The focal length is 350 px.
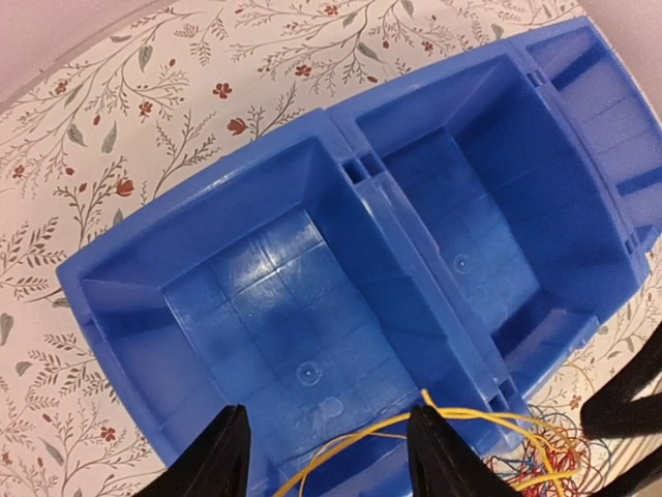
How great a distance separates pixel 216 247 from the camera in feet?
0.789

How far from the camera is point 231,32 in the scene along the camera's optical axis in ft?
0.950

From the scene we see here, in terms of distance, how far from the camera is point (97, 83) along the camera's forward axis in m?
0.263

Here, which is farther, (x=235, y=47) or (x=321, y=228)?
(x=235, y=47)

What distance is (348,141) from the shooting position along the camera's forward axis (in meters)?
0.163

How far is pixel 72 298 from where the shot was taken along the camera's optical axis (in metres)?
0.132

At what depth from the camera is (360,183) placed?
6.20 inches

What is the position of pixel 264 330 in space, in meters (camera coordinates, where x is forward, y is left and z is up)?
(0.246, 0.046, -0.062)

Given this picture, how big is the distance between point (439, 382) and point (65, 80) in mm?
416

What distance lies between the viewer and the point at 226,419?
0.267 ft

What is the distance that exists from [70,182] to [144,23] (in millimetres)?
180

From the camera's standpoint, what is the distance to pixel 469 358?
0.152 m

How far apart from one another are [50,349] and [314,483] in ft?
0.794

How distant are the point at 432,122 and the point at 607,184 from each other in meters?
0.145

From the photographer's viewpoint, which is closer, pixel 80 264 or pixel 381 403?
pixel 80 264

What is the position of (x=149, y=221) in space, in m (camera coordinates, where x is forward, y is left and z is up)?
(0.142, 0.079, 0.010)

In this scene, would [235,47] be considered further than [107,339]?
Yes

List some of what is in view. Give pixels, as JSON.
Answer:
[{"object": "yellow cable", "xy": [486, 417]}]
